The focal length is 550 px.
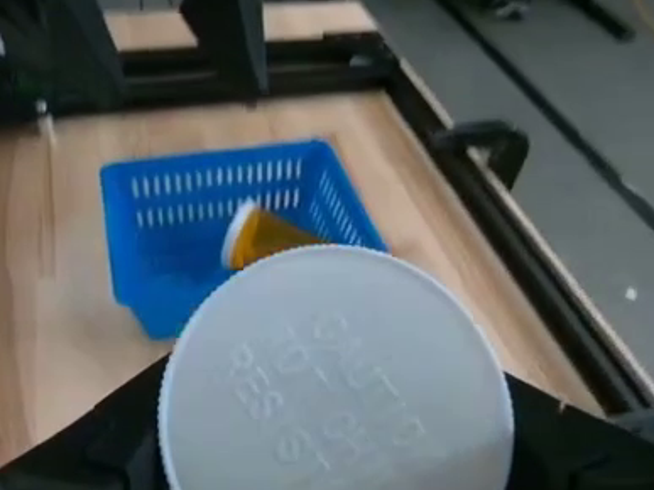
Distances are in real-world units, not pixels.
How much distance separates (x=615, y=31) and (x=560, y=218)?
1.56m

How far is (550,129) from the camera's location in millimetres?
2196

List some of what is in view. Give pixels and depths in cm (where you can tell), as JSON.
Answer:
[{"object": "blue basket", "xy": [223, 222]}, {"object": "white cap", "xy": [335, 402], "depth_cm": 6.8}]

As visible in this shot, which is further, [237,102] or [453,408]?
[237,102]

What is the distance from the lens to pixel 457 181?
45.6 cm

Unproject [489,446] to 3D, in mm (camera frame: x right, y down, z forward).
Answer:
(20, 25, 68)

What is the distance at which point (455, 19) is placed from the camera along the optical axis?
2778 mm

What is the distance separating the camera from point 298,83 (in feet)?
1.69

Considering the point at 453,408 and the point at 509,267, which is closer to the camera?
the point at 453,408

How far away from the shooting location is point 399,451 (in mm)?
67

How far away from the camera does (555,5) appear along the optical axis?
3.02 meters

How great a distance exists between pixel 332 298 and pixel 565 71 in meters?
2.77

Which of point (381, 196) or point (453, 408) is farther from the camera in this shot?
point (381, 196)

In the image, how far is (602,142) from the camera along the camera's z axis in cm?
218.2

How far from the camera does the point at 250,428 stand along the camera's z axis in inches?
2.64

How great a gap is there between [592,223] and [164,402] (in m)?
1.98

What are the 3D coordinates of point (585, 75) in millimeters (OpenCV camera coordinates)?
(1117, -738, 2542)

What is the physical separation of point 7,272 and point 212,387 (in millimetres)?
330
